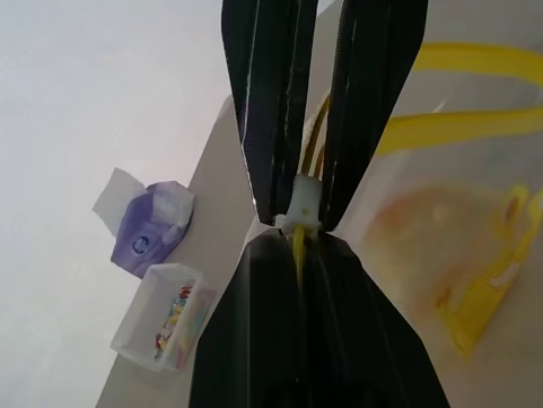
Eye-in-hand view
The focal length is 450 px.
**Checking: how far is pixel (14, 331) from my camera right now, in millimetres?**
Approximately 693 mm.

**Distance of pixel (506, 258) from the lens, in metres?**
About 0.194 m.

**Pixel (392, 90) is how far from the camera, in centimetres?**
Estimated at 8.8 cm.

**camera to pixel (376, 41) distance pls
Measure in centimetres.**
Somewhere near 8.6 cm.

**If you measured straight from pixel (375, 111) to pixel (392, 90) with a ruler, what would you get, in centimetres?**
About 0.5 cm.

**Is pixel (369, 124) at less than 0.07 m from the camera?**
No.

